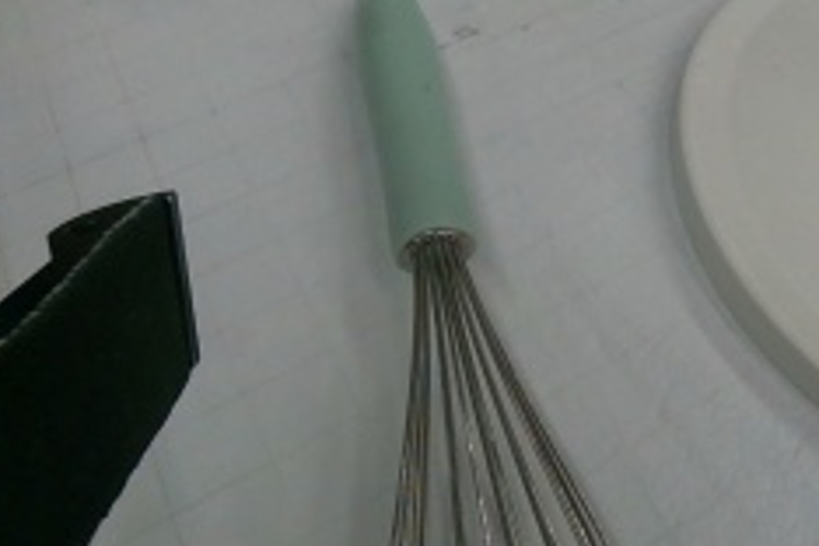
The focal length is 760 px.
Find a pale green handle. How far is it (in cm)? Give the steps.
Location: (414, 131)
Endpoints: (371, 119), (446, 104)
Apparent span = √((446 - 371)² + (119 - 104)²) = 76 px
Actual span ≈ 2.2 cm
Depth = focal length · actual span / apparent span = 760 · 2.2 / 76 = 22.0 cm
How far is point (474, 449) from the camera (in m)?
0.178
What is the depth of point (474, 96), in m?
0.247
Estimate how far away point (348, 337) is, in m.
0.197
